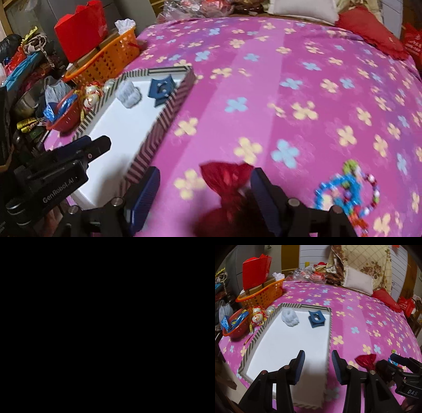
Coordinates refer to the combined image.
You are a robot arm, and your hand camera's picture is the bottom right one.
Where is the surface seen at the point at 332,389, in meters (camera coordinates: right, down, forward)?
(0.033, 0.138, 0.151)

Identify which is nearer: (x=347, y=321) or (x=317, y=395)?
(x=317, y=395)

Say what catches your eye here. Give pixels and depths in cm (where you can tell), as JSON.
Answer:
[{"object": "red bowl", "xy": [236, 328]}, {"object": "dark blue jewelry holder", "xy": [316, 320]}, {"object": "orange basket", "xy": [267, 293], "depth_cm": 31.6}, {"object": "pale blue fluffy scrunchie", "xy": [290, 317], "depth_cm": 24.4}, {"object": "striped-edged box", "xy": [330, 328], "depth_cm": 24.2}, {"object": "red bag", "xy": [255, 271]}]

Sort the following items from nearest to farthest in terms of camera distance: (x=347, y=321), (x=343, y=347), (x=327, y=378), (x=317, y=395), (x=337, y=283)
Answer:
1. (x=317, y=395)
2. (x=327, y=378)
3. (x=343, y=347)
4. (x=347, y=321)
5. (x=337, y=283)

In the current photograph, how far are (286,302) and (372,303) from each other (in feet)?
2.034

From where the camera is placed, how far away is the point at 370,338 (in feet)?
0.868

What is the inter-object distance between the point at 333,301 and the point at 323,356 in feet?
1.067

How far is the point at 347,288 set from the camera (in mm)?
794

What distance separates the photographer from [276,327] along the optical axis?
0.866 ft

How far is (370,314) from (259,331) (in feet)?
1.763

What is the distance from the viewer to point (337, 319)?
0.317 m

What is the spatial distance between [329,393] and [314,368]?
0.075 metres

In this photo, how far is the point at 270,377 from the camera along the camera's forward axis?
0.063m

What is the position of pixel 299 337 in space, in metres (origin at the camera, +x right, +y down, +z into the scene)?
(-0.061, 0.018, 0.245)

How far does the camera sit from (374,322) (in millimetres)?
333

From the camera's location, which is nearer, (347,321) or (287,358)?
(287,358)

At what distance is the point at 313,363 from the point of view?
0.630ft

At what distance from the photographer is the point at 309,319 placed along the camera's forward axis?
29.9cm
